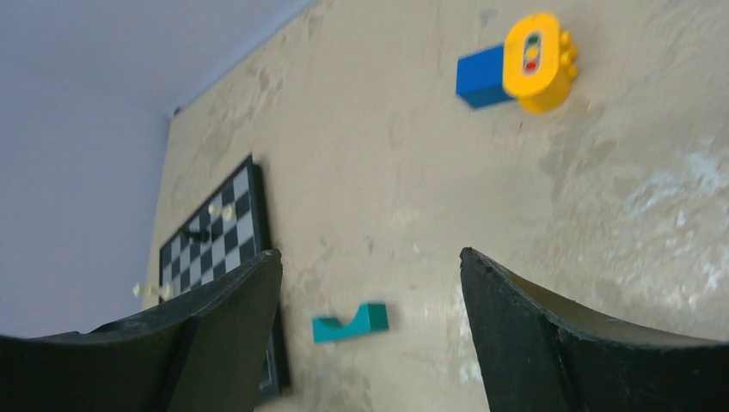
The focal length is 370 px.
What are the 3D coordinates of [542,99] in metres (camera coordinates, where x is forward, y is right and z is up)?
(0.262, 0.120, 0.079)

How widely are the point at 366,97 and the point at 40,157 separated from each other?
27.89 inches

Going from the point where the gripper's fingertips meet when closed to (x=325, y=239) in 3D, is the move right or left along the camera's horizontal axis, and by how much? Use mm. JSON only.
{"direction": "left", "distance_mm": 49}

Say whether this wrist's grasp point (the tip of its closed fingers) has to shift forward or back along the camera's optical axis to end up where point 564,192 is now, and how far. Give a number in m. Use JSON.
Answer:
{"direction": "forward", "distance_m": 0.108}

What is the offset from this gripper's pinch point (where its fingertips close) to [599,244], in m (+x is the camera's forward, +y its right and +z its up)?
(0.087, 0.147, 0.005)

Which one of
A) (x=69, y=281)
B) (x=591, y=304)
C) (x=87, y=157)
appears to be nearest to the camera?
(x=591, y=304)

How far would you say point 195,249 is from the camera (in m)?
0.58

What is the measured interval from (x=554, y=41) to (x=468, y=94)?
2.70 inches

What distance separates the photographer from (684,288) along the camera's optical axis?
8.01 inches

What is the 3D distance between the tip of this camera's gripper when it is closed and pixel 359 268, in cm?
22.3

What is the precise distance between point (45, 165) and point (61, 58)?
0.679ft

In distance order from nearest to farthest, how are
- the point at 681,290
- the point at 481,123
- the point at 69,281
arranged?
the point at 681,290 → the point at 481,123 → the point at 69,281

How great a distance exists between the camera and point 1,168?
67.5 cm

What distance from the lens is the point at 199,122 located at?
2.427ft

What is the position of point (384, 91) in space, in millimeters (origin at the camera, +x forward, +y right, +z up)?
(398, 14, 128)

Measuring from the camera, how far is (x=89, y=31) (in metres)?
0.63

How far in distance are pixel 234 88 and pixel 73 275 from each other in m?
0.49

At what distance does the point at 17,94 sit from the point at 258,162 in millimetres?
560

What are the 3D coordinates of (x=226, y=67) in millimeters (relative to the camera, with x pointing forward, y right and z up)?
(713, -279, 277)

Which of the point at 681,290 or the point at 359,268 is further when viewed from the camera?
the point at 359,268

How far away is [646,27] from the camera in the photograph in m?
0.24

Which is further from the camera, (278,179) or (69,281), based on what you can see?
(69,281)

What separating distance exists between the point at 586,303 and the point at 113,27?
784mm

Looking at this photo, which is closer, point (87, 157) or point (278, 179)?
point (278, 179)

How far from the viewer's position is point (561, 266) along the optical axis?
9.75 inches

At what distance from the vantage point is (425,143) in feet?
1.13

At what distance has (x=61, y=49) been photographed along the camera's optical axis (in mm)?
675
